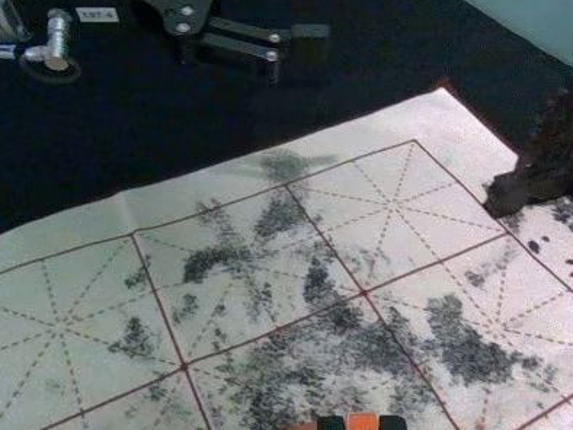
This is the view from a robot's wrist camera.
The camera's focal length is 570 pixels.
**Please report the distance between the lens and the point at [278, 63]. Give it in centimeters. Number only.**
27.1

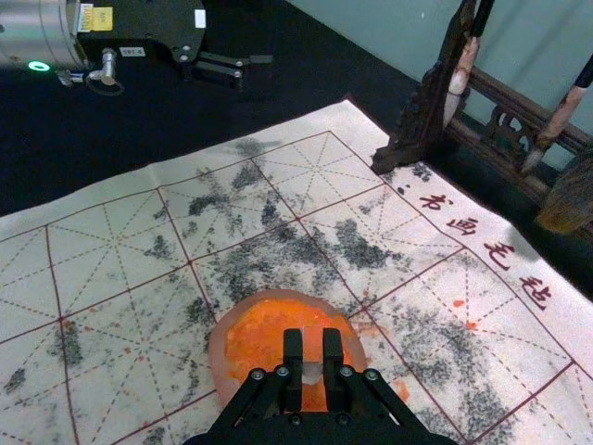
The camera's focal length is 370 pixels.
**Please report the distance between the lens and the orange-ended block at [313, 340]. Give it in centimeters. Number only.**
15.2

